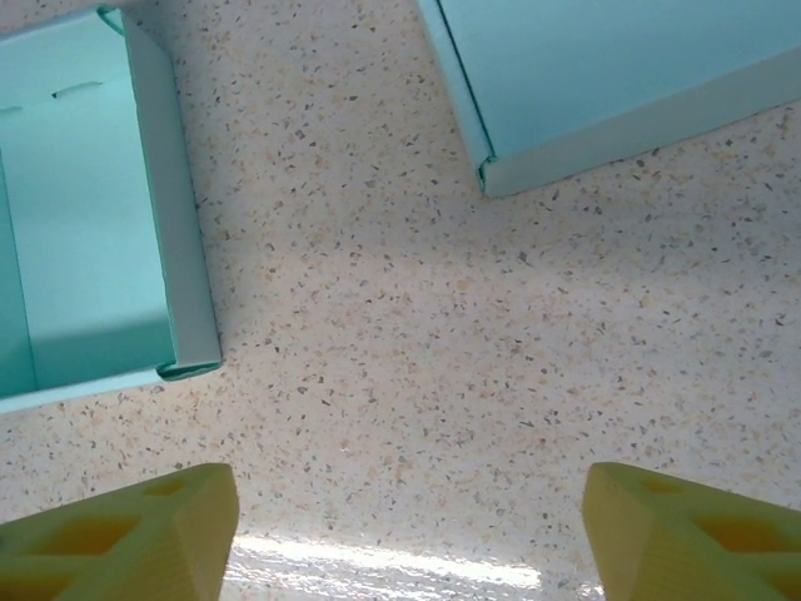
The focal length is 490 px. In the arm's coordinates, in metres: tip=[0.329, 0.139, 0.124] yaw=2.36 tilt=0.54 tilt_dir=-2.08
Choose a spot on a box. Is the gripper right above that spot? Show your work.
Box: at (107, 299)
Spot straight below the gripper: (451, 402)
Error right in the image ≈ -0.162 m
Error up in the image ≈ 0.046 m
Image right, in the arm's axes = (cos(yaw), sin(yaw)) = (cos(2.36), sin(2.36)) = (-0.710, 0.704)
Image up, in the arm's axes = (-sin(yaw), cos(yaw)) = (-0.704, -0.710)
Move = error right * image right + error up * image up = -0.162 * (-0.710, 0.704) + 0.046 * (-0.704, -0.710) = (0.083, -0.147) m
New position = tip + move = (0.329, 0.139) + (0.083, -0.147) = (0.412, -0.008) m
Distance to move = sqrt(0.083^2 + (-0.147)^2) = 0.169 m
Lined up (within 0.02 m)? 0.169 >= 0.02, so no
